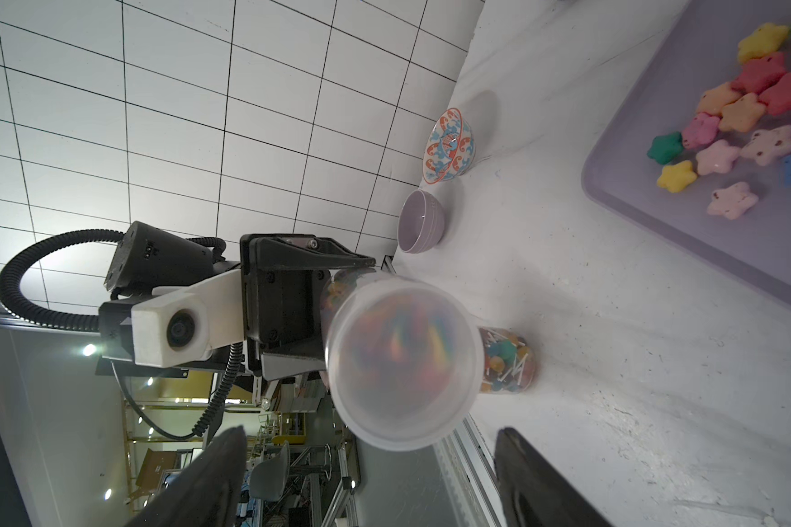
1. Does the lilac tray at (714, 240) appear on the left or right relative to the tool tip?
Right for the lilac tray.
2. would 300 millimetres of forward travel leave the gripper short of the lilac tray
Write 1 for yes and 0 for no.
0
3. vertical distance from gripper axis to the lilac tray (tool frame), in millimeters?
6 millimetres up in the tool frame.
